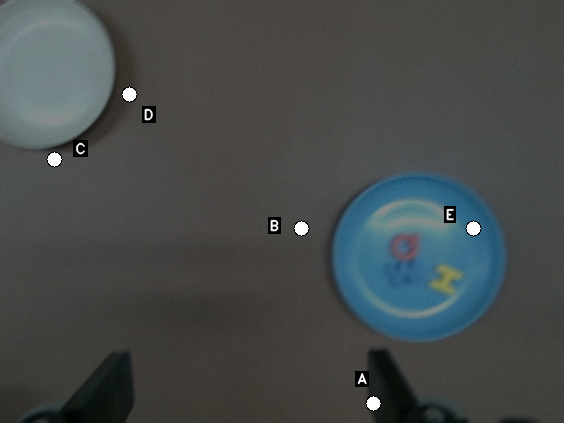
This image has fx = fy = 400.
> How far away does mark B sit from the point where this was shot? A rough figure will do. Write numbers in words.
Fifty-one centimetres.
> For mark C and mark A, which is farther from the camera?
Mark C.
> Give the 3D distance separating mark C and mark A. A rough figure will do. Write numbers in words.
Fifty-three centimetres.
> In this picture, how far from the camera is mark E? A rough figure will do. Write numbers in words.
Forty-eight centimetres.
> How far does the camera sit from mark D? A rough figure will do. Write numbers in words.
Fifty-two centimetres.
